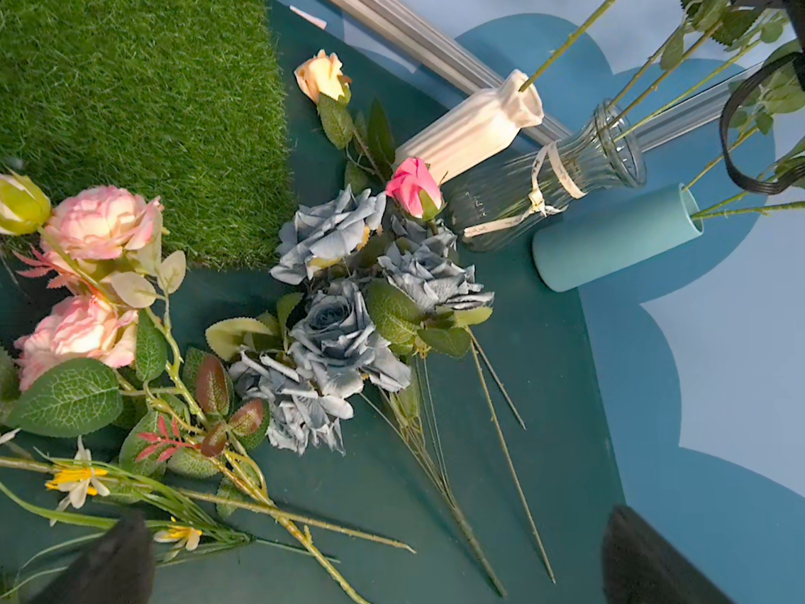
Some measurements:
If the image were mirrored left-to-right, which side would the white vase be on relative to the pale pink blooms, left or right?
left
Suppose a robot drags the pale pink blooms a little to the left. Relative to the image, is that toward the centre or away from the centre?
away from the centre
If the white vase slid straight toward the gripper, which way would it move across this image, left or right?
left
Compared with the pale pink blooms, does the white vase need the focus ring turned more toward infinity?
yes
